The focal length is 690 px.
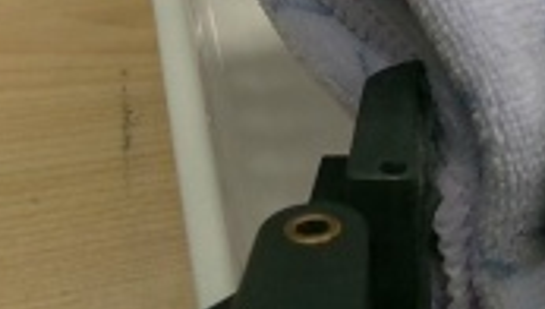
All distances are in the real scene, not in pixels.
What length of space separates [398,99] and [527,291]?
3.1 cm

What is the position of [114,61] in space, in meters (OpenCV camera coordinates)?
(-0.048, -0.030, 0.227)

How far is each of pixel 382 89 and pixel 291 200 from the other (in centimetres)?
11.0

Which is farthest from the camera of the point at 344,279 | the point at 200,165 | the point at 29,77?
the point at 29,77

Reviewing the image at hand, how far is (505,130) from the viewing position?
0.276 feet

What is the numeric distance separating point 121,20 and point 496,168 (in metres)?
0.17

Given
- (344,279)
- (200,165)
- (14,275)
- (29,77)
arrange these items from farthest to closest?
(29,77) > (14,275) > (200,165) > (344,279)

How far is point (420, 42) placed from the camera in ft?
0.33

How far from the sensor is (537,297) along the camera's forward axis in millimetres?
89

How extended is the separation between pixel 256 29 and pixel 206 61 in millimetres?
21

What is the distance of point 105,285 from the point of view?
0.19 m

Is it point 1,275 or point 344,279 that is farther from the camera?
point 1,275

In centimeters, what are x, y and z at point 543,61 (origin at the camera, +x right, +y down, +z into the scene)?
(3.6, -1.2, 8.7)

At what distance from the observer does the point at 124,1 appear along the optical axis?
0.785 ft

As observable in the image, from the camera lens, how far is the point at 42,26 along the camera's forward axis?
23.5cm

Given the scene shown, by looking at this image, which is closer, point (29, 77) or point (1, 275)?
point (1, 275)

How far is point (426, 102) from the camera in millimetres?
94

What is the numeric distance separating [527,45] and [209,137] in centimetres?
5.6

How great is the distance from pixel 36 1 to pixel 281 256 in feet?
0.64

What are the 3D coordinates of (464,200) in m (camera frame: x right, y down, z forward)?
(0.026, 0.006, 0.091)

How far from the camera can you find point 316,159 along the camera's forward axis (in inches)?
8.15

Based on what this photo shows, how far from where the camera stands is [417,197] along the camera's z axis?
0.248 ft

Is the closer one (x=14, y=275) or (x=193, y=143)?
(x=193, y=143)
